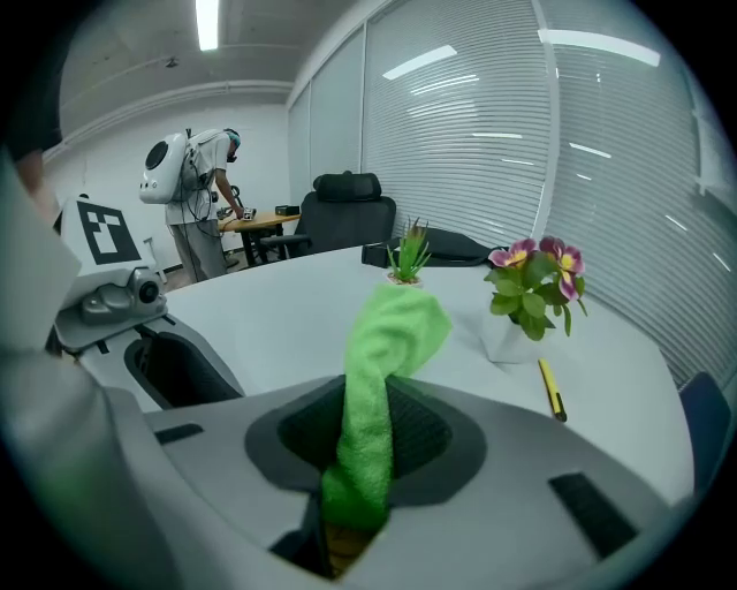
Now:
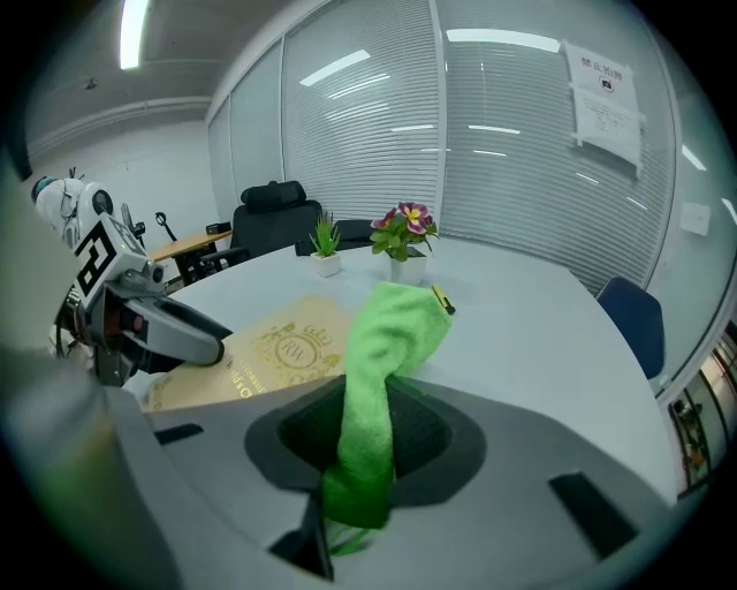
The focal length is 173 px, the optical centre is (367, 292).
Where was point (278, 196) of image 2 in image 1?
[351, 187]
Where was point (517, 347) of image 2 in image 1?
out of view
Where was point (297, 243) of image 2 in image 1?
[366, 247]
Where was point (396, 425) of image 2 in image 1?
on the gripper
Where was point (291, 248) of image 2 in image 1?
[357, 251]
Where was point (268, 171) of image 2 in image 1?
[345, 160]
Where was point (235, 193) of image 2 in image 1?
[309, 177]
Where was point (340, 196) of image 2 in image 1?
[417, 197]
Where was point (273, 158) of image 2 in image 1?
[351, 147]
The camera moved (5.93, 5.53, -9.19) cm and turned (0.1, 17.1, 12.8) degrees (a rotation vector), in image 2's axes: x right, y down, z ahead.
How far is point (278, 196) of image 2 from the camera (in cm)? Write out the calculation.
In image 1: (351, 187)
Lens distortion: too large to triangulate
Estimated depth ≈ 90.5 cm
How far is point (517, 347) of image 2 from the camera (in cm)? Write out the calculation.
In image 1: out of view, so can't triangulate
Estimated depth ≈ 18.4 cm
